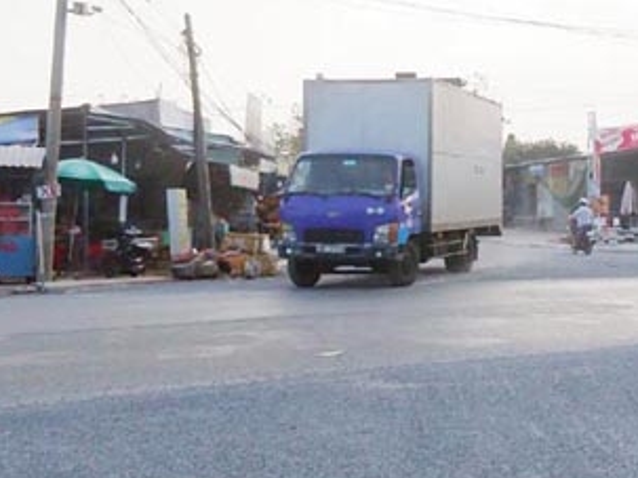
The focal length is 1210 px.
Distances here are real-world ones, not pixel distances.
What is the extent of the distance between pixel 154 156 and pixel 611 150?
32.9 metres

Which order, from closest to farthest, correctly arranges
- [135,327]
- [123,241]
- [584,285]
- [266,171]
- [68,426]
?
[68,426]
[135,327]
[584,285]
[123,241]
[266,171]

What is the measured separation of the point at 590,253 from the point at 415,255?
15.3m

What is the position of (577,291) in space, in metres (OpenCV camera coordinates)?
(4.17, 0.85, 19.27)

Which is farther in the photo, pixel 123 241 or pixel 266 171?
pixel 266 171

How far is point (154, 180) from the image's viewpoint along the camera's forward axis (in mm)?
35524

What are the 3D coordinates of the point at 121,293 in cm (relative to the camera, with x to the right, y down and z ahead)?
(-341, 97, 2207)

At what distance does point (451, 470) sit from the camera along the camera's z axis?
630 centimetres

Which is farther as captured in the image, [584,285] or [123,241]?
[123,241]

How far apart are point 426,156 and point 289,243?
313 centimetres

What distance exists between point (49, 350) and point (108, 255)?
597 inches

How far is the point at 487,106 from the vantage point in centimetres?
2645

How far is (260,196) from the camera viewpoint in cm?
3934

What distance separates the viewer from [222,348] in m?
12.1

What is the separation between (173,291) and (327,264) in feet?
9.82

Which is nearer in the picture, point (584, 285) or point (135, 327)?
point (135, 327)

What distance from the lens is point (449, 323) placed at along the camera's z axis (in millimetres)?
14163

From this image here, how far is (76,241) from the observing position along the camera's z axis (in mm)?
28164

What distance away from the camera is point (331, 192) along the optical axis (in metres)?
20.7

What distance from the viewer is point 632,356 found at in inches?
416

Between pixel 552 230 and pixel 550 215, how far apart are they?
4794mm

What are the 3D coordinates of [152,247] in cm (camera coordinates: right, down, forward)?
(-361, 20, 2779)

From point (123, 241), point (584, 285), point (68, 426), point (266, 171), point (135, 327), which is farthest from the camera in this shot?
point (266, 171)
